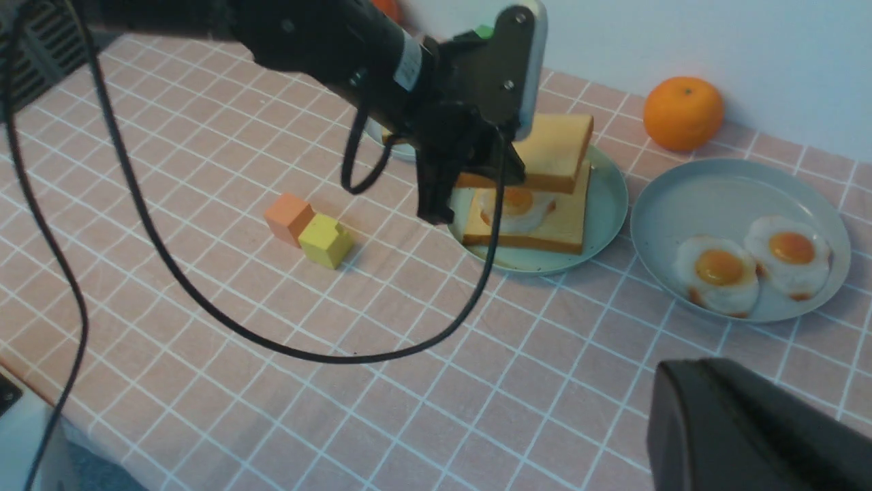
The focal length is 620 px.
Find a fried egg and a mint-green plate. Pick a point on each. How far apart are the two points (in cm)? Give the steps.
Fried egg: pixel (785, 244), depth ~ 57.1 cm
Mint-green plate: pixel (525, 261), depth ~ 59.7 cm
Offset in the image plane ~ 23.6 cm
Depth offset = 59.7 - 57.1 = 2.6 cm
Straight-line distance = sqrt(offset in the image plane**2 + depth offset**2) = sqrt(23.6**2 + 2.6**2) = 23.7 cm
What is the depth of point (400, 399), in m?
0.530
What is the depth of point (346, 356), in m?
0.556
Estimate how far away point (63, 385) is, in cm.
57.4
